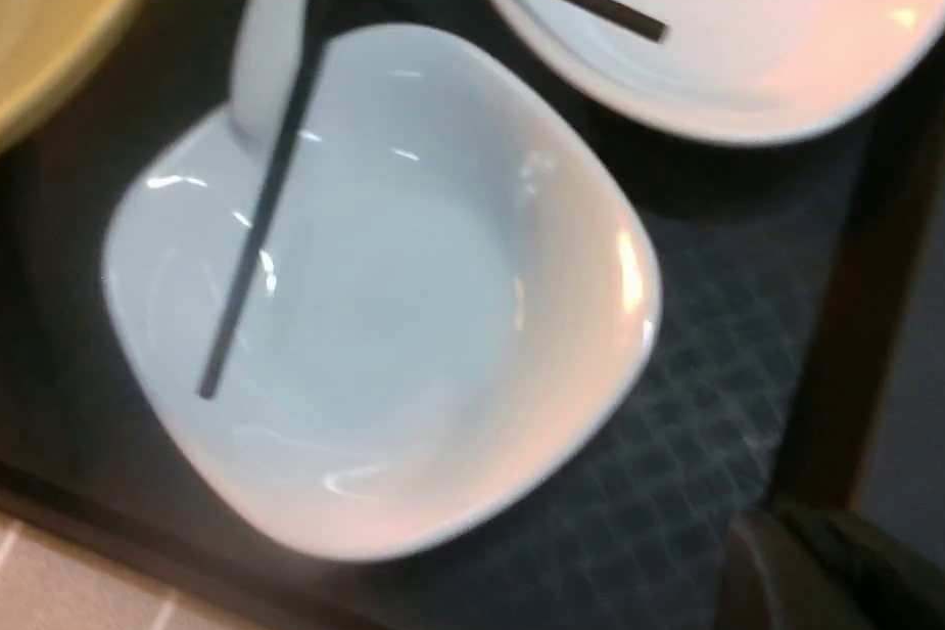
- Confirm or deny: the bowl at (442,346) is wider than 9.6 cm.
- yes
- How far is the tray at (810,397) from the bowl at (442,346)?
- approx. 10.1 cm
